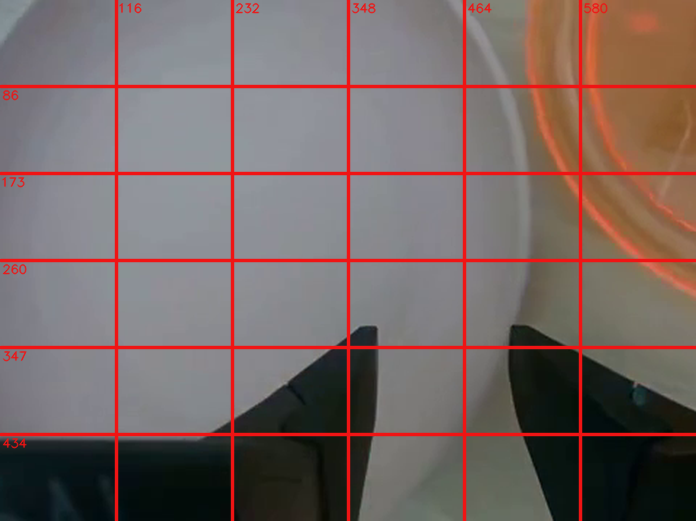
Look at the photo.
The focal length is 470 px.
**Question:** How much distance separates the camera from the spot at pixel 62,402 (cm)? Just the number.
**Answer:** 16.7

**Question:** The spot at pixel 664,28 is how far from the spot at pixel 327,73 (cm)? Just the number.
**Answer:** 9.0

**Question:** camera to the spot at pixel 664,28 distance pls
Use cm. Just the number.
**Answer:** 10.8

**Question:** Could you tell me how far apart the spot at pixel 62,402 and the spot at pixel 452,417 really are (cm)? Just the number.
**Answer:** 13.1

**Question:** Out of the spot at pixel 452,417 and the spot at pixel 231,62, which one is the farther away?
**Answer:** spot at pixel 231,62

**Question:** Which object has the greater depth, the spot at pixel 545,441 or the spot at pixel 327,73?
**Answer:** spot at pixel 327,73

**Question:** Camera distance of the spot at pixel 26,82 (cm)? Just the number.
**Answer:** 17.1

